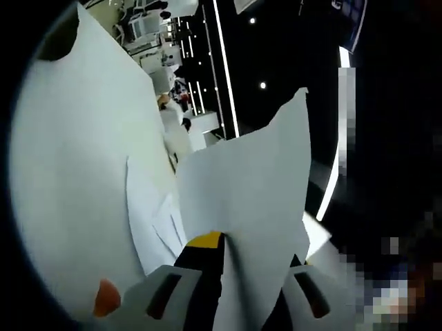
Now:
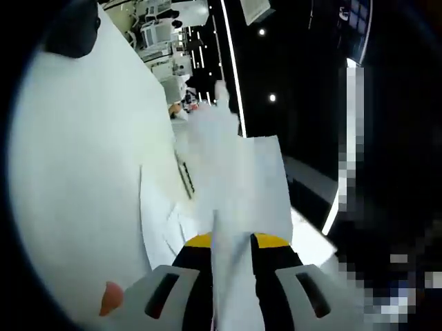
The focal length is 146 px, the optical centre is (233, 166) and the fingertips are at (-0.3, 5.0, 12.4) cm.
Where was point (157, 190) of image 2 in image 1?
[146, 182]
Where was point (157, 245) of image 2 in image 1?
[146, 237]
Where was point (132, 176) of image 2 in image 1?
[118, 170]
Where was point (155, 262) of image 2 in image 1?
[145, 256]
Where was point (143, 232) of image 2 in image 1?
[131, 225]
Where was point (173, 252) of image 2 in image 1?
[163, 244]
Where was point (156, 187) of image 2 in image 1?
[145, 179]
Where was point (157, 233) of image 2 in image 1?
[146, 225]
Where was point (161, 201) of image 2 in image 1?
[150, 193]
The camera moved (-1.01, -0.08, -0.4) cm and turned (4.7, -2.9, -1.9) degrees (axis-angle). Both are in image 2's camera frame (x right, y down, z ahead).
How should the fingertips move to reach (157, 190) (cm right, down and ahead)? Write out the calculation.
Same point in image 1: (146, 182)
Lens distortion: too large to triangulate
Depth ≈ 26.8 cm
Right of the camera ≈ -15.6 cm
Down from the camera ≈ 5.0 cm
Offset = (right, down, depth) - fingertips = (-15.6, 5.0, 26.8) - (-0.3, 5.0, 12.4) = (-15.3, 0.0, 14.4) cm
Between the fingers? no
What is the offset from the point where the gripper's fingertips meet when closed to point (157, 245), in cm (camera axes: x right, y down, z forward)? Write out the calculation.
Same point in image 1: (146, 237)
Lens distortion: too large to triangulate
Depth ≈ 16.5 cm
Right of the camera ≈ -10.9 cm
Down from the camera ≈ 11.2 cm
Offset = (right, down, depth) - fingertips = (-10.9, 11.2, 16.5) - (-0.3, 5.0, 12.4) = (-10.6, 6.2, 4.1) cm
Between the fingers? no
